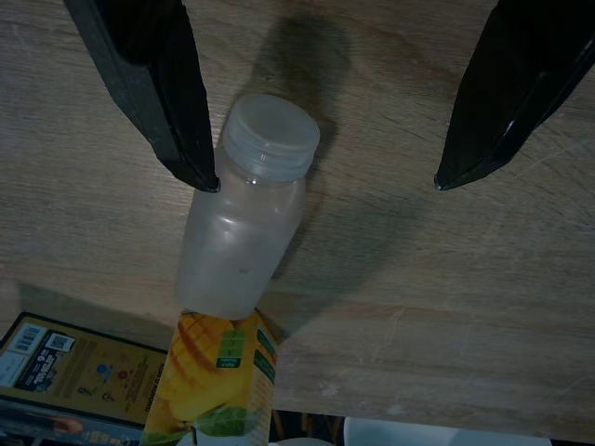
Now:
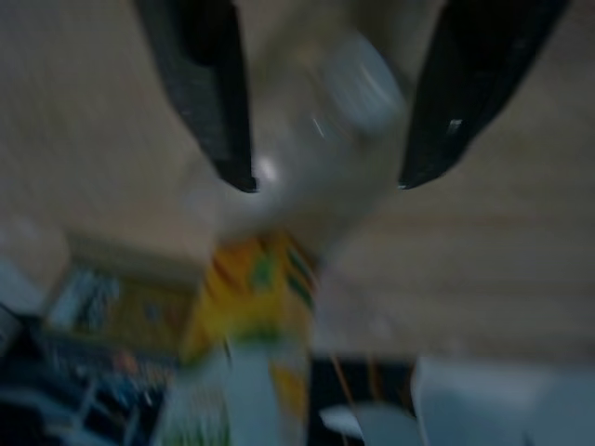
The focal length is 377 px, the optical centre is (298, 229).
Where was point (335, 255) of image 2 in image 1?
[299, 331]
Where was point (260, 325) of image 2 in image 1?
[227, 408]
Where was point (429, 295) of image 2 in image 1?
[380, 369]
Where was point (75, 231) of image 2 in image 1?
[34, 287]
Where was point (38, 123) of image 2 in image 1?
[23, 195]
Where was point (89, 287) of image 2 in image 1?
[39, 342]
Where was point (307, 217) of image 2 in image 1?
[279, 299]
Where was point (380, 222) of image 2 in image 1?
[346, 310]
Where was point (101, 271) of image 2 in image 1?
[54, 324]
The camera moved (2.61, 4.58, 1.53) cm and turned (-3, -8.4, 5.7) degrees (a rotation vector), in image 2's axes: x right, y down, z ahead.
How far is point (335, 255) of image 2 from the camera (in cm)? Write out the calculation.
Match in image 1: (299, 331)
Lens distortion: small
With the camera's turn undone = (299, 331) rotated by (3, 8.4, -5.7) degrees = (363, 308)
Parallax in y = 308 - 255 = 53 px
Pixels from centre = 308 - 229 = 79 px
Depth = (focal length × move down - pixels from centre × move ahead) / parallax = (377 × 4.58 - 79 × 1.53) / 53 = (1726.66 - 120.87) / 53 = 1605.79 / 53 = 30.3 cm
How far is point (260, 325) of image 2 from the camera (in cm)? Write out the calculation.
Match in image 1: (227, 408)
Lens distortion: small
With the camera's turn undone = (227, 408) rotated by (3, 8.4, -5.7) degrees = (300, 385)
Parallax in y = 385 - 325 = 60 px
Pixels from centre = 385 - 229 = 156 px
Depth = (focal length × move down - pixels from centre × move ahead) / parallax = (377 × 4.58 - 156 × 1.53) / 60 = (1726.66 - 238.68) / 60 = 1487.98 / 60 = 24.8 cm
